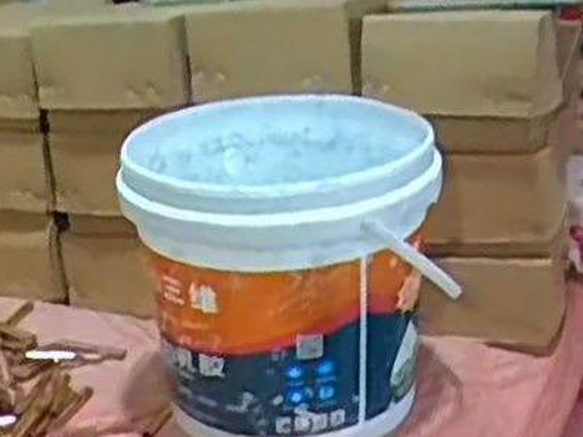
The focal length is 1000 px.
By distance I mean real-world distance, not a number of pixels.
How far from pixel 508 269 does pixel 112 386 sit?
0.318 meters

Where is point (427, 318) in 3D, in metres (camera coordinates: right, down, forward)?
(0.106, 0.078, 0.781)

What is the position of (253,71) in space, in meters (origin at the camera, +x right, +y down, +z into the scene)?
(-0.029, -0.110, 0.759)

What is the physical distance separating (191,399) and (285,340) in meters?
0.090

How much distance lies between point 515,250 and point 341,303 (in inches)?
8.60

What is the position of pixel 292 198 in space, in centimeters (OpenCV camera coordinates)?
(0.1, -1.1, 57.2)

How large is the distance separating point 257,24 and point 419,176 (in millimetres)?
197

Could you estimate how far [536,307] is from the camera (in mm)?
795

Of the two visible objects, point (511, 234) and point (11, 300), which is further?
point (11, 300)

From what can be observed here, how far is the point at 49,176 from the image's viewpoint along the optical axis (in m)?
0.847

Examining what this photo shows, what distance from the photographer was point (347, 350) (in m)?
0.626

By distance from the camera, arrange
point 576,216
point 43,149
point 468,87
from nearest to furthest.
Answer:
1. point 468,87
2. point 43,149
3. point 576,216

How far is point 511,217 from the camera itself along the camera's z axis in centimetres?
75.8

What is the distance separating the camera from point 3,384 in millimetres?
713

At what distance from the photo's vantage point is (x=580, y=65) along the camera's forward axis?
1.444m

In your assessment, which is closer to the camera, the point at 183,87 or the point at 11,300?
the point at 183,87

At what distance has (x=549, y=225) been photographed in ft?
2.521

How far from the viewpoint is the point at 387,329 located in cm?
64.1

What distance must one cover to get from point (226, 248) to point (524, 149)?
0.264 meters

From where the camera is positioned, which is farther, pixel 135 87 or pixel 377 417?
pixel 135 87

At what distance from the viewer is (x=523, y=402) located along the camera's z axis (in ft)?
2.525

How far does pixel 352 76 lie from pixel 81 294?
0.320m

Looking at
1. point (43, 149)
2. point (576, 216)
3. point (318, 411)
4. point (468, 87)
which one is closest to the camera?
point (318, 411)
